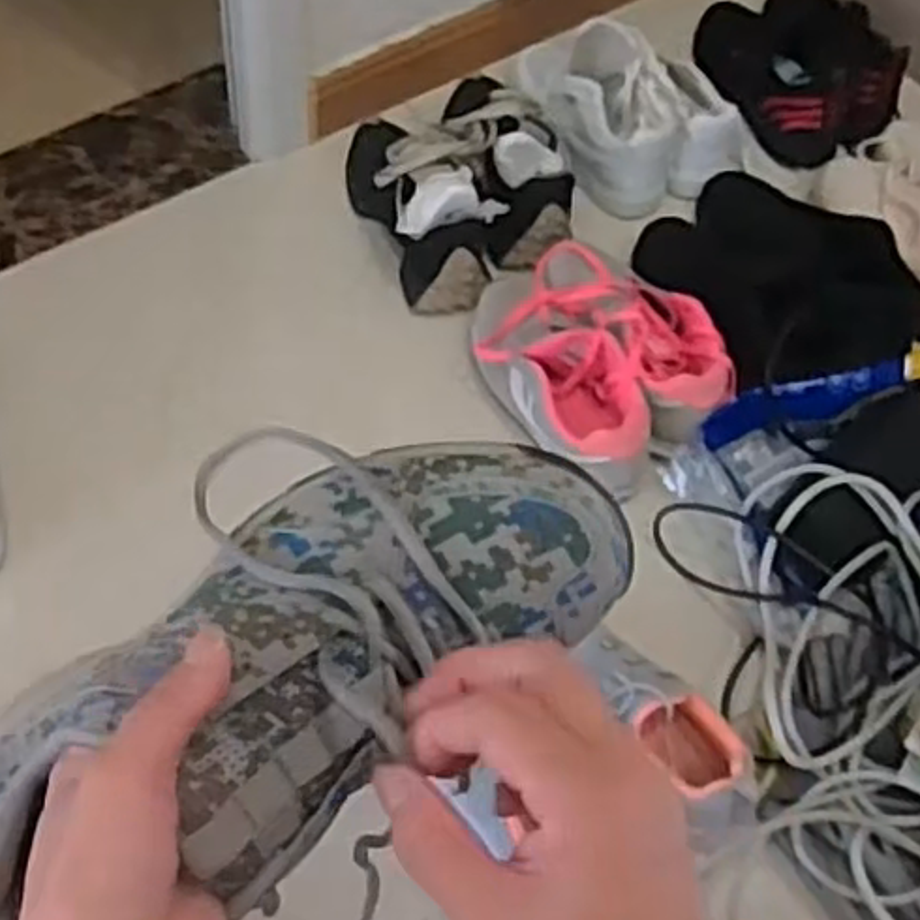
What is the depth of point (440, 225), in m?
1.09
